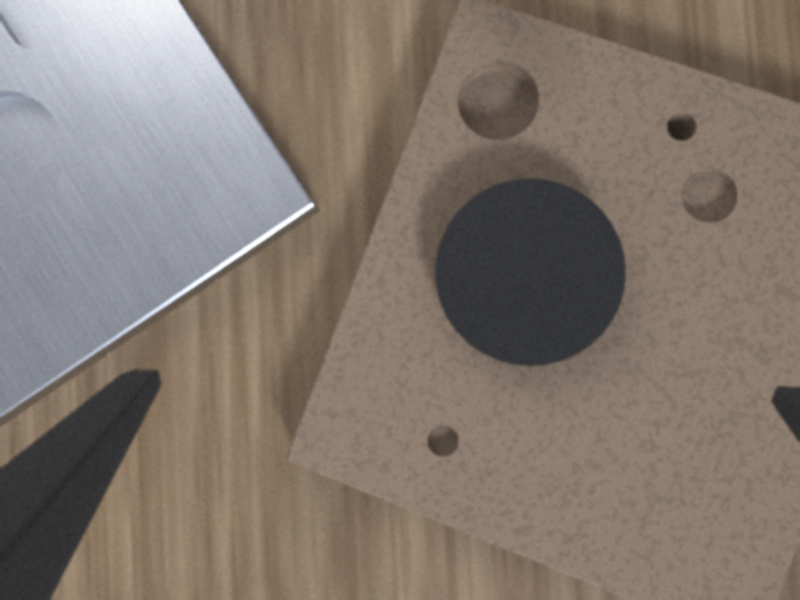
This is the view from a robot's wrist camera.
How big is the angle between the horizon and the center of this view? 85°
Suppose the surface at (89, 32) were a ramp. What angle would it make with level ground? 0°
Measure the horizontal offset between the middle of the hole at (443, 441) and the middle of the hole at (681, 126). 99 mm
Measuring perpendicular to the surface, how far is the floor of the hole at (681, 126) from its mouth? 9 mm
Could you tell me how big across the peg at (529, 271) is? 45 mm
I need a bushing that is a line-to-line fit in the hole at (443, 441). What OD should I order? 8 mm
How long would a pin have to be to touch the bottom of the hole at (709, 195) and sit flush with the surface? 3 mm
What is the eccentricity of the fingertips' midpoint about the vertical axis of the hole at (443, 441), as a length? 19 mm
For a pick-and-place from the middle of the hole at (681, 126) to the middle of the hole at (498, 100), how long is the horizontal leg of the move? 46 mm
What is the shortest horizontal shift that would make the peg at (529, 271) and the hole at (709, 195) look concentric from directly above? 49 mm
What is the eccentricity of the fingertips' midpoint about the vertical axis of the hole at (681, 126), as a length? 82 mm
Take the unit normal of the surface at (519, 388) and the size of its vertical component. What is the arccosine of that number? 0°
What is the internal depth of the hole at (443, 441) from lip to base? 3 mm
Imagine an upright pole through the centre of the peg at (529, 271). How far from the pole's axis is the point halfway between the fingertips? 29 mm
